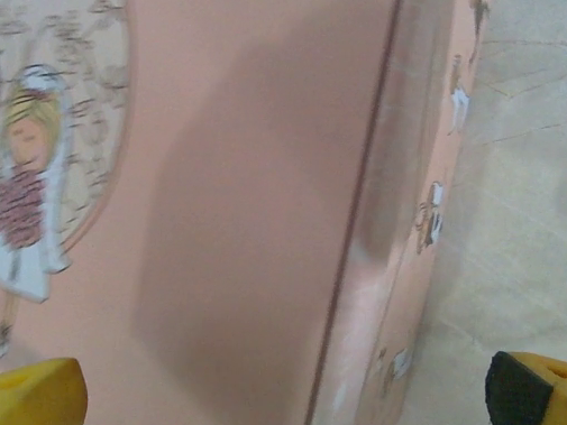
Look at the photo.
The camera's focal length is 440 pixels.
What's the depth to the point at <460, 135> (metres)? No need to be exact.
0.15 m

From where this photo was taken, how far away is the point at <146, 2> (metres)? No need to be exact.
0.11 m

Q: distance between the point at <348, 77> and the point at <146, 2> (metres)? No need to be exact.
0.06 m

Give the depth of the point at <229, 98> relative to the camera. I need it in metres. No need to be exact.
0.10 m

